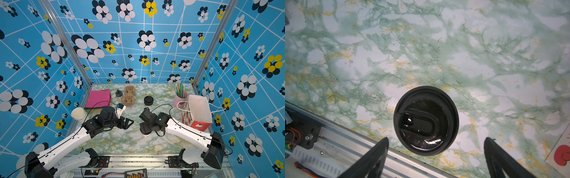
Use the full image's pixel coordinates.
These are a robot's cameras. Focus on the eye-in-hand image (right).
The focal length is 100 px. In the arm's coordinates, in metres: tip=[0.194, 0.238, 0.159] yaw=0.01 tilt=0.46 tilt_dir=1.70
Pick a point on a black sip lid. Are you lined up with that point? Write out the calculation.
Black sip lid: at (425, 120)
Where the gripper would land: (435, 131)
Error right in the image ≈ -0.011 m
Error up in the image ≈ 0.012 m
Image right, in the arm's axes = (cos(yaw), sin(yaw)) = (cos(0.01), sin(0.01)) = (1.000, 0.010)
Image up, in the arm's axes = (-sin(yaw), cos(yaw)) = (-0.010, 1.000)
Move = error right * image right + error up * image up = -0.011 * (1.000, 0.010) + 0.012 * (-0.010, 1.000) = (-0.011, 0.012) m
New position = tip + move = (0.194, 0.238) + (-0.011, 0.012) = (0.183, 0.250) m
Length of the move = sqrt((-0.011)^2 + 0.012^2) = 0.016 m
Lined up (within 0.02 m)? 0.016 < 0.02, so yes
